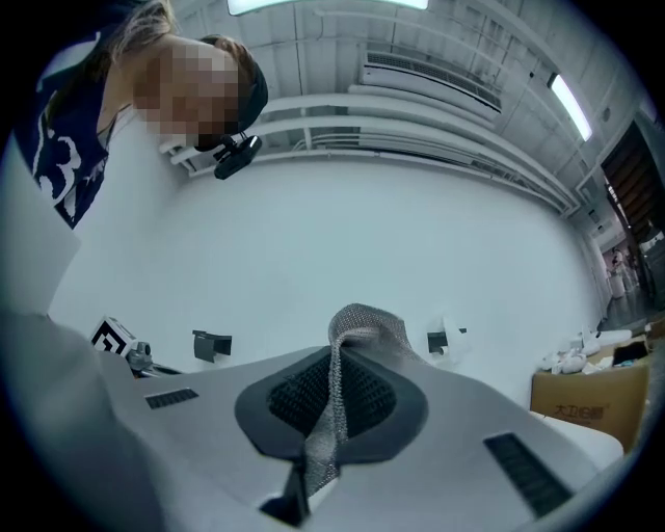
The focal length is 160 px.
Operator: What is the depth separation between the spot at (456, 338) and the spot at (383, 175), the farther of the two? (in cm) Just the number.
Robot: 65.9
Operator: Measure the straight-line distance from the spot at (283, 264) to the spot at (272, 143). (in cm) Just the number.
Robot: 153.8
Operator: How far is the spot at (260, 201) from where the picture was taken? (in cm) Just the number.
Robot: 113.2
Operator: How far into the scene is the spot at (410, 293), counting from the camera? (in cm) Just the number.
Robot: 83.3
